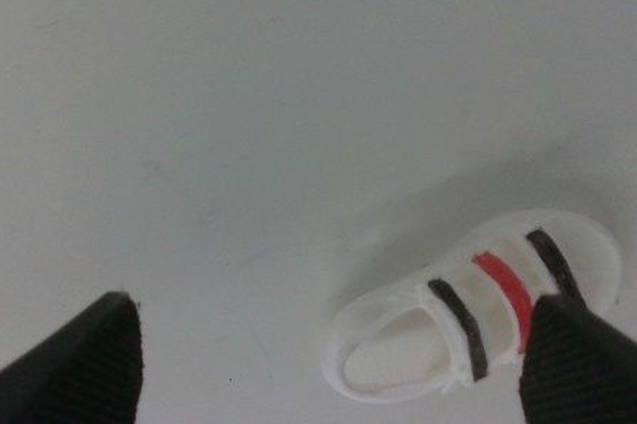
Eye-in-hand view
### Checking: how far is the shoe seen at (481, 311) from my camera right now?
10.0 inches

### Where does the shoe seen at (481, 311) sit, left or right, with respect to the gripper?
Right

